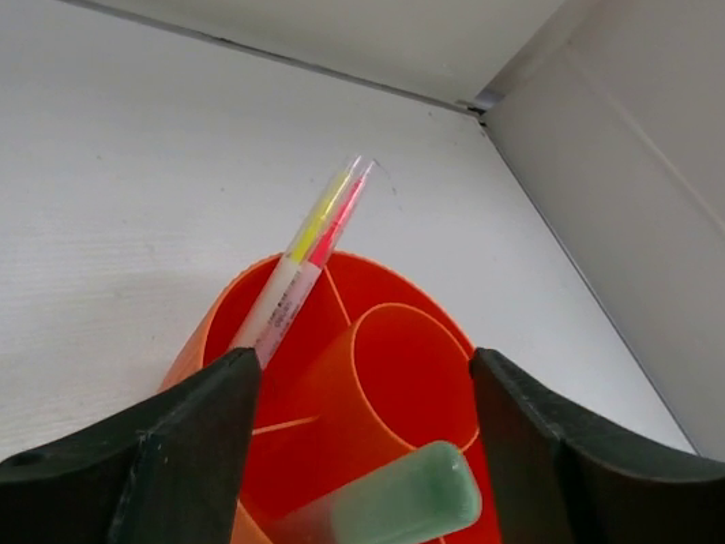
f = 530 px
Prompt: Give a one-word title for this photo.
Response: Stationery

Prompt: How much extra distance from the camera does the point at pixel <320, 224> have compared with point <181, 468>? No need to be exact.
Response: 13 centimeters

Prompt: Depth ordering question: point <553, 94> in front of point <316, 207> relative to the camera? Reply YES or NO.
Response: NO

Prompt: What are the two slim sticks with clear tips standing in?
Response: They are standing in an orange-red round holder with compartments.

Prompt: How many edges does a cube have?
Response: A cube has twelve edges.

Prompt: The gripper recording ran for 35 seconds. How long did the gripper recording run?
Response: It ran for 35 seconds.

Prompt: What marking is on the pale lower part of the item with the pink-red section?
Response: Small dark printed text

